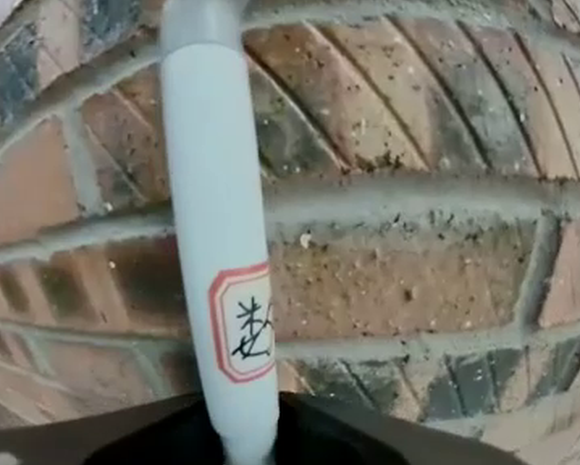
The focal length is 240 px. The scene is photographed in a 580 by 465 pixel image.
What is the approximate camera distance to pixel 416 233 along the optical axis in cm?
7.5

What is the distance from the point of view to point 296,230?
0.254 feet

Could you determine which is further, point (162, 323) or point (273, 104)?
point (162, 323)

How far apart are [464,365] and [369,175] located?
3.56 inches

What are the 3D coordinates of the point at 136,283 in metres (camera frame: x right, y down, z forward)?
(-0.063, 0.020, 0.087)

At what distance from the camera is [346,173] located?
0.238 ft

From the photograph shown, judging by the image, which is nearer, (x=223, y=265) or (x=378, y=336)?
(x=223, y=265)

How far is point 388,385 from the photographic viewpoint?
0.298ft

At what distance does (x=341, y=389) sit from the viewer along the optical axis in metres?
0.093

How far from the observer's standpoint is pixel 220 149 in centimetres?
5.3

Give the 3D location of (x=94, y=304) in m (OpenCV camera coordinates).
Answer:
(-0.094, 0.032, 0.092)

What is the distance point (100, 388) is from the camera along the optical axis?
0.110 metres

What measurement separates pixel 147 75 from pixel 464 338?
5.88 inches

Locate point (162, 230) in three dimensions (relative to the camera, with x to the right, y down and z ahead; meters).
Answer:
(-0.045, -0.002, 0.080)

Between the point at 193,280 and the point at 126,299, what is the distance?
60 millimetres

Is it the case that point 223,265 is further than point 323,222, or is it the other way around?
point 323,222

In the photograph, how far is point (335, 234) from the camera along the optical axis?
0.077 metres

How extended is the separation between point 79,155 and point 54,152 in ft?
0.056

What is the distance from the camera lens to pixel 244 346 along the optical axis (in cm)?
5.7

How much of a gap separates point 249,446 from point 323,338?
1.91 inches
